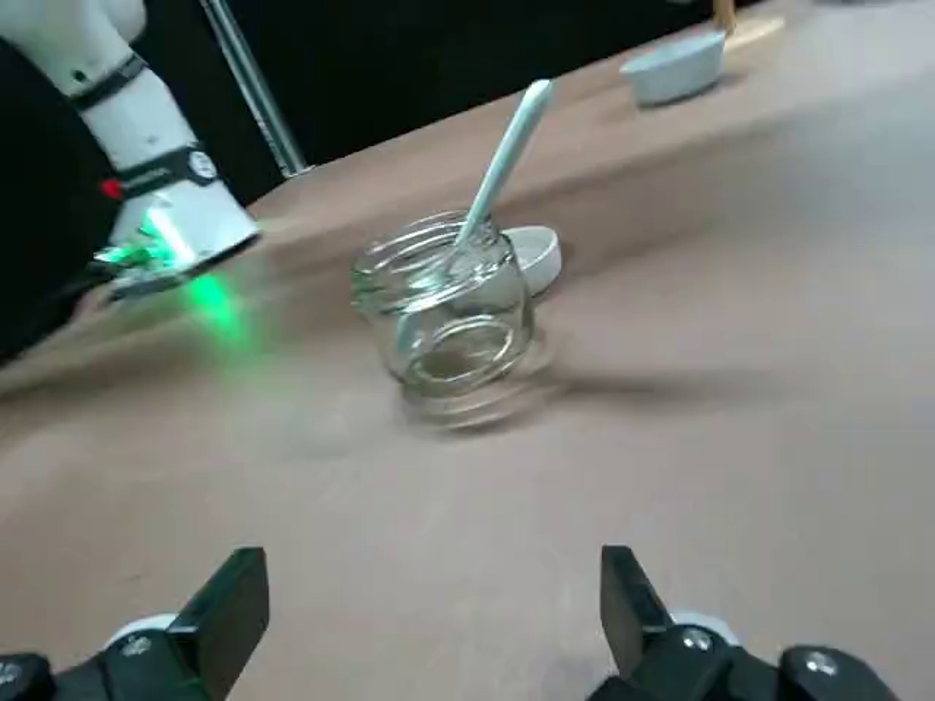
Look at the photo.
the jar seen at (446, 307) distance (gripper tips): 13 centimeters
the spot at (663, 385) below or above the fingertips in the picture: above
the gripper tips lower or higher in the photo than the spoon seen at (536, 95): lower
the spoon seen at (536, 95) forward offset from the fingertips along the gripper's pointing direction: 8 centimeters
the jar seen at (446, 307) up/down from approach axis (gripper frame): up by 6 centimeters
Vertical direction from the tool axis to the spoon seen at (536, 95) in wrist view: up
